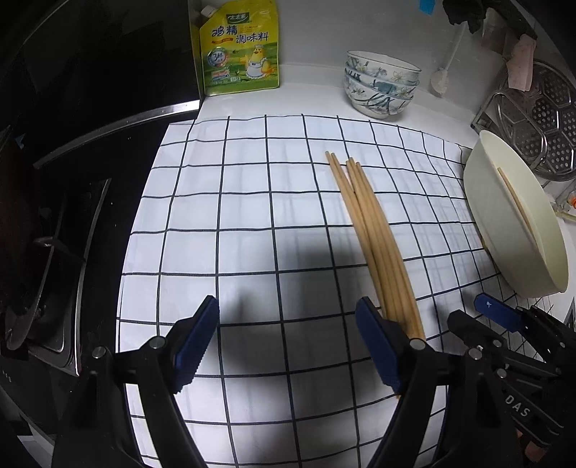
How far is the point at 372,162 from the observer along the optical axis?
23.7cm

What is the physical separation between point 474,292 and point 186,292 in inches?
11.26

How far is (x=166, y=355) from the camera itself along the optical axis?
6.5 centimetres

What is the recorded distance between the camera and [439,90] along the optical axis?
309 millimetres

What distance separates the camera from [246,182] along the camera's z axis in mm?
205

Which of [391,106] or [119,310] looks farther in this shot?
[391,106]

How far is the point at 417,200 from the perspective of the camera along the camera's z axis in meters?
0.220

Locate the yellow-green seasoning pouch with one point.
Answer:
[240, 47]

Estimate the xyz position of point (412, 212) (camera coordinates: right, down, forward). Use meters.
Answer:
(0.136, -0.032, 0.211)

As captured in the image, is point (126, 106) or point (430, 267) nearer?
point (430, 267)

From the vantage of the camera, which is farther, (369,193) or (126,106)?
(126,106)

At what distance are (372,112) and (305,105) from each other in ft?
0.339

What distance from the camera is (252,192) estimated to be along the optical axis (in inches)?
7.90

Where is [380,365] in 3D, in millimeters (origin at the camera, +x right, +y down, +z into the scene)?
(38, 51, 74)

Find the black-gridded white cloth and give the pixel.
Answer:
(252, 202)

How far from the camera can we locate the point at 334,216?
19.8 cm

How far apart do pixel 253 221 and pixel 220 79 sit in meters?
0.267

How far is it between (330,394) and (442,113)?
60.0 cm

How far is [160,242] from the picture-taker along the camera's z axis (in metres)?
0.164
